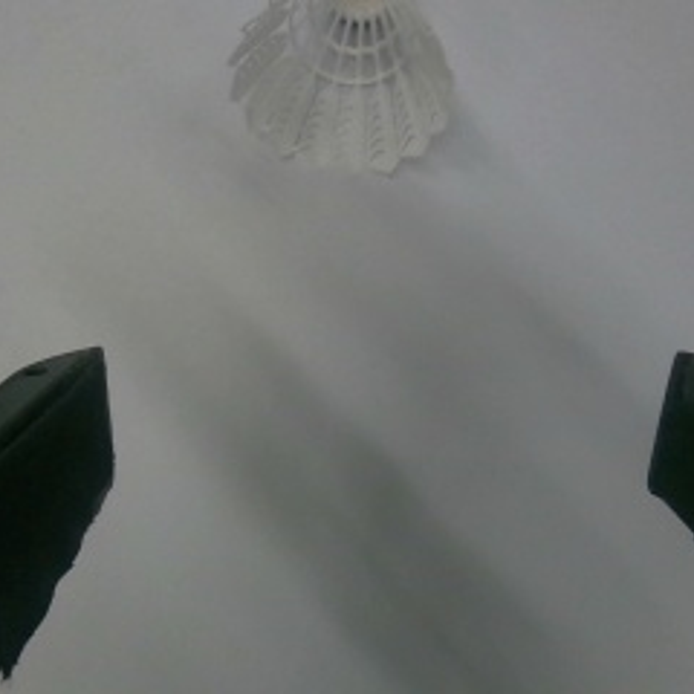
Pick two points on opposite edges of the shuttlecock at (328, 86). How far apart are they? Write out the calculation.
Real size ≈ 7.5 cm
Edge pixels: (232, 86), (452, 86)
Size in pixels = 452 - 232 = 220 px
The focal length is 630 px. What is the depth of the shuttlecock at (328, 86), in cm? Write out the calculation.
Depth = focal length * real size / size in pixels = 630 * 7.5 / 220 = 21.5 cm
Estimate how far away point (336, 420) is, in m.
0.188
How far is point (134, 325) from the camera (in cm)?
19.4
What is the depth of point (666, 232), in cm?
20.4
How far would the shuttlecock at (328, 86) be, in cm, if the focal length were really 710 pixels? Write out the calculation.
Depth = focal length * real size / size in pixels = 710 * 7.5 / 220 = 24.2 cm
